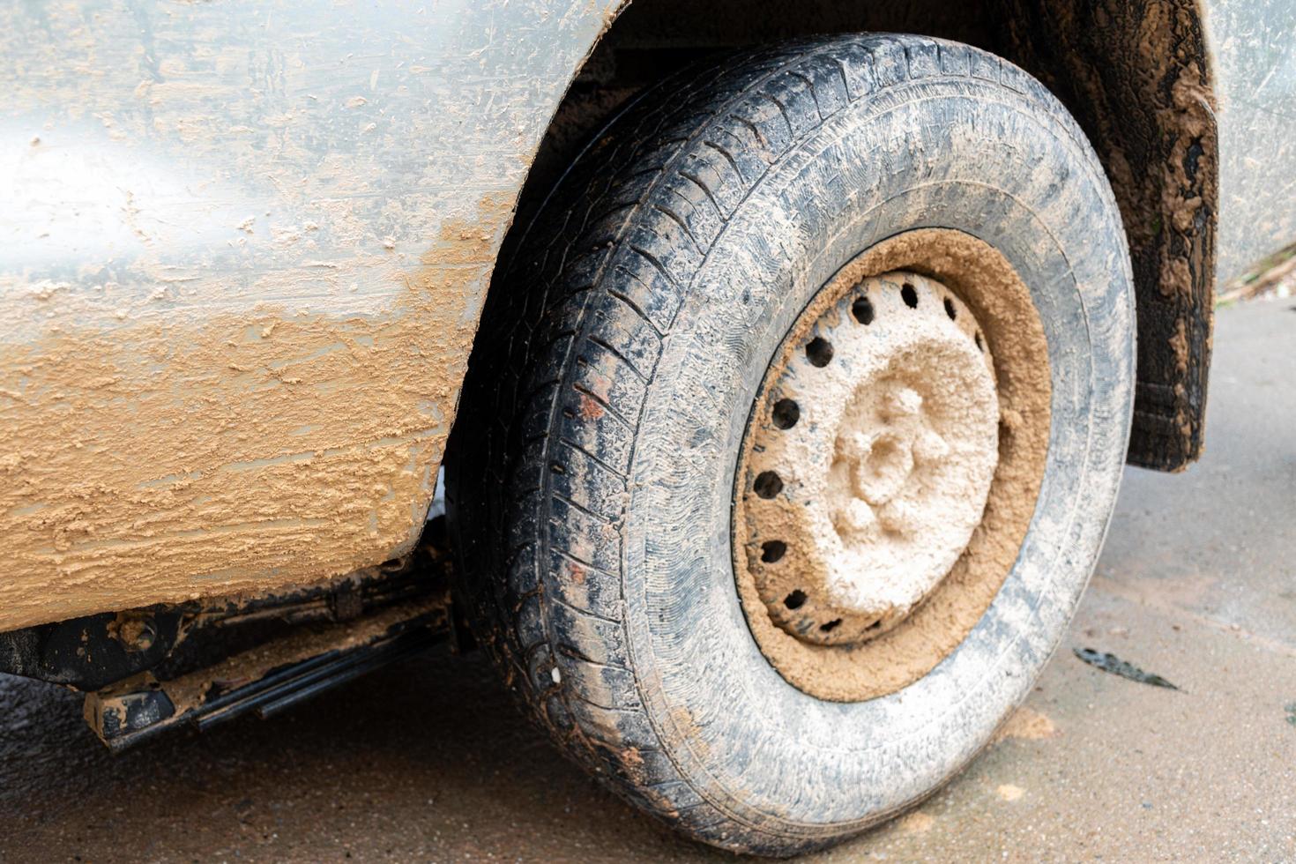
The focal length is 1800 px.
(1) Can u tell how long the tire sidewall is
Tell me briefly.
Solution: About 0.71 m.
(2) Find the depth of the tire sidewall. Tell me briefly.
Solution: Around 1.51 m.
